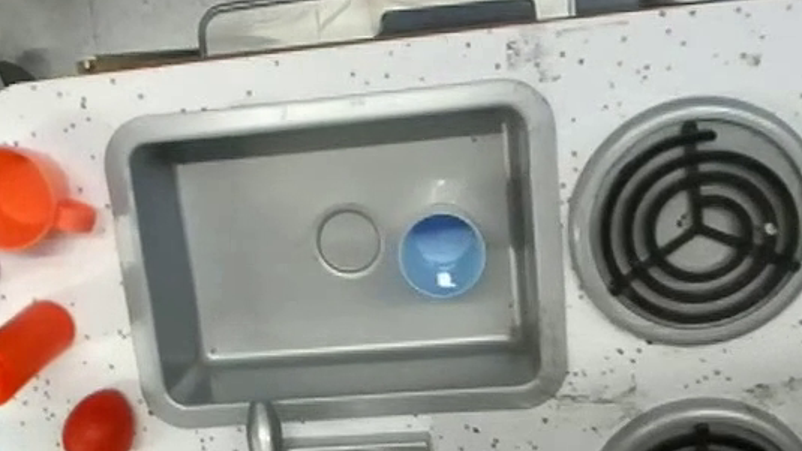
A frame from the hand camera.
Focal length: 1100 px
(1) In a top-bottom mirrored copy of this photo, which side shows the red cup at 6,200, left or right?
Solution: left
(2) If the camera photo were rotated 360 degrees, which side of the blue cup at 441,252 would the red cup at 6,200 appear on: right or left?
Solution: left
